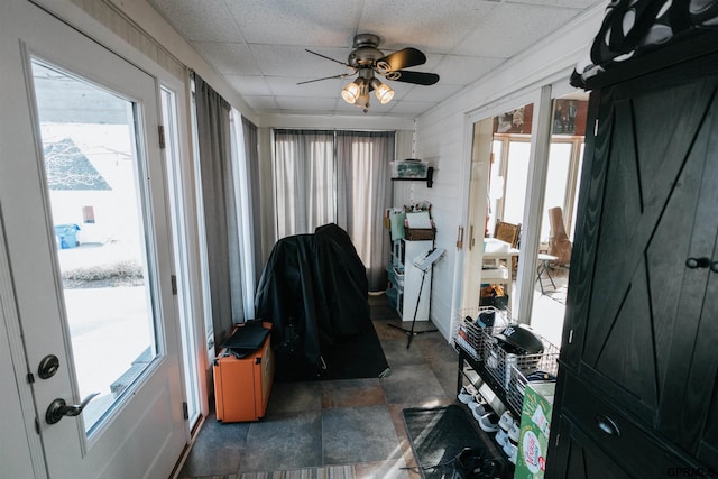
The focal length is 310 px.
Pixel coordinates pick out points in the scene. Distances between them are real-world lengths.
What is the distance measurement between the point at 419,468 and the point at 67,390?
1773mm

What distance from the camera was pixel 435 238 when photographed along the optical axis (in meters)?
3.74

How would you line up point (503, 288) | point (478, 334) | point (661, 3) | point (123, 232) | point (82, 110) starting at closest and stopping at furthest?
point (661, 3) < point (82, 110) < point (123, 232) < point (478, 334) < point (503, 288)

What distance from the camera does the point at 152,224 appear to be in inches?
61.8

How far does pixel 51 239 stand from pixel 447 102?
340cm

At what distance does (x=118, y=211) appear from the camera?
139 centimetres

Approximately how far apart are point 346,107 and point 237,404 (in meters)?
3.27

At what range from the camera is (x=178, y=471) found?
1.79 metres

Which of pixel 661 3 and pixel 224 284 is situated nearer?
pixel 661 3

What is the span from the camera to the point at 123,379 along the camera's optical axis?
1.39 m

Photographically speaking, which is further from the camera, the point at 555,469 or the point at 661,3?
the point at 555,469

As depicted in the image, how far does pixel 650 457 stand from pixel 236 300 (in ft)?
8.82

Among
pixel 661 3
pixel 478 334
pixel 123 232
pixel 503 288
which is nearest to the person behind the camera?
pixel 661 3

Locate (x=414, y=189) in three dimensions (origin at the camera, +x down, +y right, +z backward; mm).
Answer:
(-719, 791, -4473)

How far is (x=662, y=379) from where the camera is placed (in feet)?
2.68

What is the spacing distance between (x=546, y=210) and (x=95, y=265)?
251cm

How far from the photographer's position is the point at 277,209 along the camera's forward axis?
4.44 meters

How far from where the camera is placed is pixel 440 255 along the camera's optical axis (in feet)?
11.2

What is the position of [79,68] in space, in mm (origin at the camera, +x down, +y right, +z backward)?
(-604, -991, -1111)

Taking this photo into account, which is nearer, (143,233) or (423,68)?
(143,233)

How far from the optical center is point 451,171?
3.31 meters

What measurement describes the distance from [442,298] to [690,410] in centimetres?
280

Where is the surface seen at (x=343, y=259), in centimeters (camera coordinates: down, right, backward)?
(18, -14, -284)
